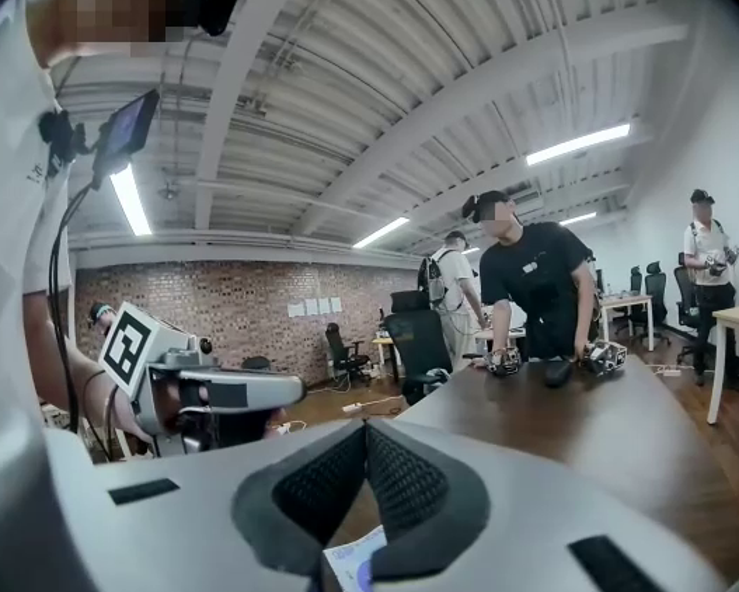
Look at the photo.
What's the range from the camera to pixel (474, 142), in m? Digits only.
2.215
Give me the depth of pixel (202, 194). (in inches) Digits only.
72.0
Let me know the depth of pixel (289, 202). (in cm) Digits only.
302.6
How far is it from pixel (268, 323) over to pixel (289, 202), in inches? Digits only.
78.0
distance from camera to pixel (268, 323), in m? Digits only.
3.331
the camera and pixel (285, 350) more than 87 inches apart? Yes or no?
yes
